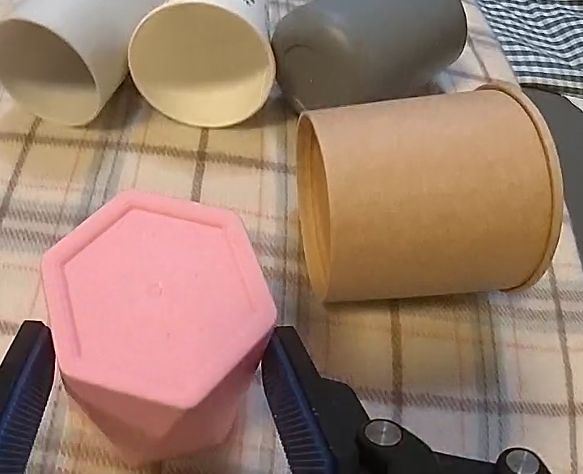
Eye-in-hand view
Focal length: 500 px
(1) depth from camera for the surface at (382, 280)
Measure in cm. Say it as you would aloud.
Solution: Eighteen centimetres
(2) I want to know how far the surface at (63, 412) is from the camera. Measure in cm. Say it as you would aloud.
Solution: Seventeen centimetres
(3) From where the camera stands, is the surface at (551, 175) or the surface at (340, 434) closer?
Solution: The surface at (340, 434)
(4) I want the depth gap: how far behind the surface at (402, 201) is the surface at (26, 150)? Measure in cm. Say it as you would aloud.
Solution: Seven centimetres
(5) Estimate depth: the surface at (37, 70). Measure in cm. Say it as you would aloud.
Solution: Twenty-three centimetres
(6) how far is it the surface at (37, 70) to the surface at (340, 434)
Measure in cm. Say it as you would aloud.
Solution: Twenty-four centimetres
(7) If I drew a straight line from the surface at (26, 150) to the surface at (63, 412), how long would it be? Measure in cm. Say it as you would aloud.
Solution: Fourteen centimetres
